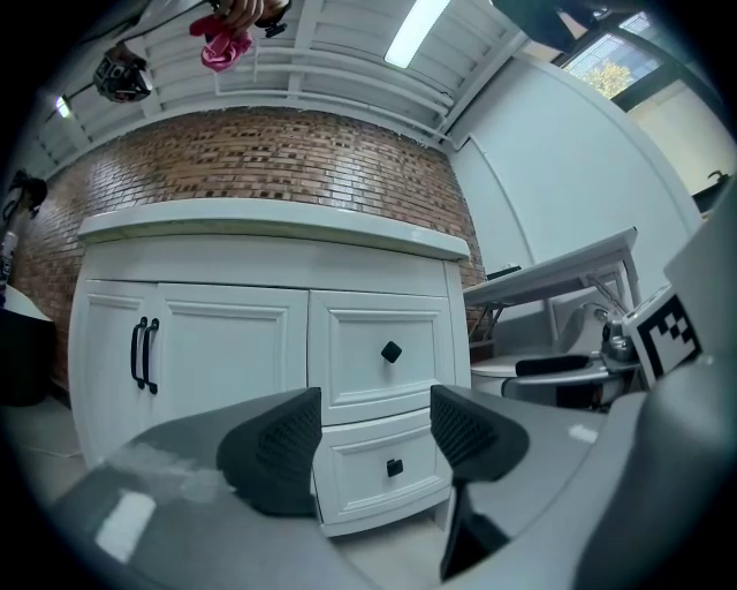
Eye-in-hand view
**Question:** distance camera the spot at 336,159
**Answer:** 87.2 centimeters.

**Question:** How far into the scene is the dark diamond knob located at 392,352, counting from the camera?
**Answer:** Approximately 27.8 centimeters.

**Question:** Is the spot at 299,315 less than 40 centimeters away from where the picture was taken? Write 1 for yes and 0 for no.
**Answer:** 1

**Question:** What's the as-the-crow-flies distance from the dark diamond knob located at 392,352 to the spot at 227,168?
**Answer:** Close to 119.5 centimeters.

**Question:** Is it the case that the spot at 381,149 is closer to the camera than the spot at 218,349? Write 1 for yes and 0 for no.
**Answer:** 0

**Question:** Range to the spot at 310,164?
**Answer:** It's about 81.3 centimeters away.

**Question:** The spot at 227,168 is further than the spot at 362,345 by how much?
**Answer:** Just about 37.6 centimeters.

